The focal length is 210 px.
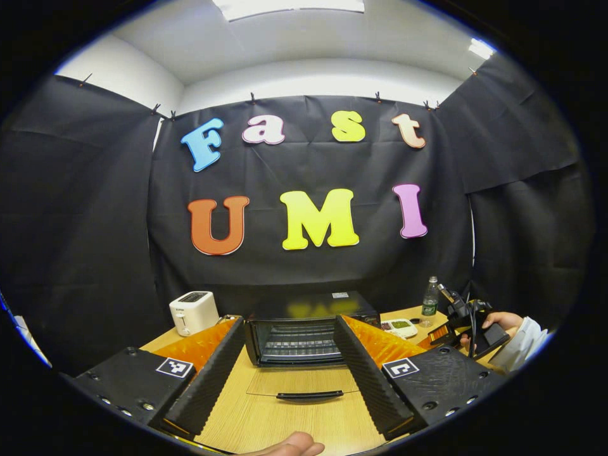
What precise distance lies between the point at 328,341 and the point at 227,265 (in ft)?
1.730

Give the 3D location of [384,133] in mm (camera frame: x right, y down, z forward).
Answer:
(429, -564, 905)

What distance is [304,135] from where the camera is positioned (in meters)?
0.896

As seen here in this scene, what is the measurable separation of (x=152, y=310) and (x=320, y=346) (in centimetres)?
80.5

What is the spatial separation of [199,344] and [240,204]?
0.803 metres

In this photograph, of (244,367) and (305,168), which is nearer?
(244,367)

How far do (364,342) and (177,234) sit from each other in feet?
3.065

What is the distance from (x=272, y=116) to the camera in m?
0.899

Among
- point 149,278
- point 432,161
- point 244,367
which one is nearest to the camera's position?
point 244,367

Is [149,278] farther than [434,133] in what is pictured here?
No

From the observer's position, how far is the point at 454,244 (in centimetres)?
78.8

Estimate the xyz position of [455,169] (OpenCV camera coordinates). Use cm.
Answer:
(80.1, -35.4, 80.4)

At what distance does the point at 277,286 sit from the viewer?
2.527 ft

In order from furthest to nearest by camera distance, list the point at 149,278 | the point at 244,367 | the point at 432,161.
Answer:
the point at 432,161 > the point at 149,278 > the point at 244,367

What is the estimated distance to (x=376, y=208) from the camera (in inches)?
33.02

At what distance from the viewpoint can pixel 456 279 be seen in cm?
76.2

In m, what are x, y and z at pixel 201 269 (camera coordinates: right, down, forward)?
(-0.444, 0.204, 0.785)

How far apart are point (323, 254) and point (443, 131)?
41.32 inches

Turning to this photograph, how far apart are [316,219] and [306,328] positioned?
0.479 meters

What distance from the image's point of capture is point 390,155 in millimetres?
872

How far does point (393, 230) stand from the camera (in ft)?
2.639

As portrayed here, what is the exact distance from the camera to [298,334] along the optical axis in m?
0.543

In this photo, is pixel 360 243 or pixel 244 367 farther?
pixel 360 243
